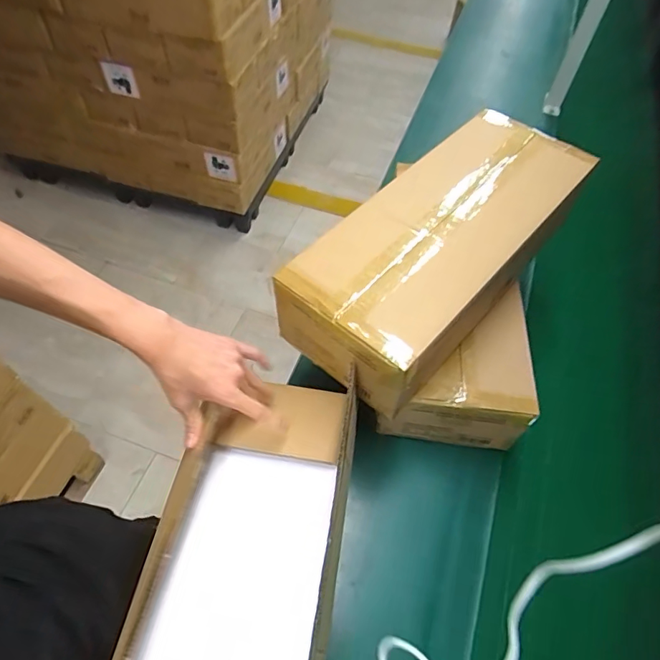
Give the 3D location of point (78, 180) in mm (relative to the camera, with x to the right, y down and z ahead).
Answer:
(-1001, -596, 1900)

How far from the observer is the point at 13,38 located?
146.2cm

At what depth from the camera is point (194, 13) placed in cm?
123.9

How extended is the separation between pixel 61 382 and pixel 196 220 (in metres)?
0.783

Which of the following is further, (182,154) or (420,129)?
(182,154)

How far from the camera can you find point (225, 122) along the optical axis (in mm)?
1495

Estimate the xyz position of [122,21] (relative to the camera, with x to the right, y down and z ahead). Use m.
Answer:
(-0.565, -0.843, 1.304)

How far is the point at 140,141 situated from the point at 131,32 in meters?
0.371

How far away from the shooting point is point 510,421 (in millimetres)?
626

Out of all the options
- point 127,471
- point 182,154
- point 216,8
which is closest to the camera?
point 216,8

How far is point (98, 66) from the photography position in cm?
146.7

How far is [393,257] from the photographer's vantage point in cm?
58.1

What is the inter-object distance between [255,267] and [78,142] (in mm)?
748

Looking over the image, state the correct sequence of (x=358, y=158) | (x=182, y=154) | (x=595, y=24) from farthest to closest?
(x=358, y=158) > (x=182, y=154) > (x=595, y=24)

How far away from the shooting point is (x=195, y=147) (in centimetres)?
160.6

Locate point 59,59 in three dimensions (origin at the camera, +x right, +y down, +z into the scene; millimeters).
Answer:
(-835, -837, 1476)

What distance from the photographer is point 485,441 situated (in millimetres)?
685

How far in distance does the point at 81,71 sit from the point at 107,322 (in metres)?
1.428

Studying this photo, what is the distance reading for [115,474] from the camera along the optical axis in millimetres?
1370

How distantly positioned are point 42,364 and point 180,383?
139.6 cm

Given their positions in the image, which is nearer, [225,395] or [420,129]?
[225,395]

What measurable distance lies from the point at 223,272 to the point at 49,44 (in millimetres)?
871
